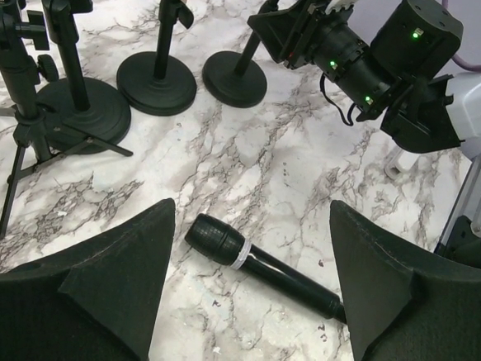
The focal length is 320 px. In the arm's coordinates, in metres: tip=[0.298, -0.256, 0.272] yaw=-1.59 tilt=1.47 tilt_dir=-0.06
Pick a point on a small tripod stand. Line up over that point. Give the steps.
Small tripod stand: pixel (21, 72)
Where the gripper would land: (176, 307)
Error right in the picture ≈ -0.157 m
Error up in the picture ≈ 0.127 m
Picture right, in the arm's axes = (cos(yaw), sin(yaw)) = (cos(-1.59), sin(-1.59)) = (-0.019, -1.000)
Picture up, in the arm's axes = (-sin(yaw), cos(yaw)) = (1.000, -0.019)
Move = error right × picture right + error up × picture up = -0.157 × (-0.019, -1.000) + 0.127 × (1.000, -0.019) = (0.130, 0.155) m
Goal = tip + move = (0.298, -0.256) + (0.130, 0.155) = (0.428, -0.101) m
Distance to move = √(0.130² + 0.155²) = 0.202 m
Lined up before the move (within 0.02 m)? 0.202 ≥ 0.02, so no
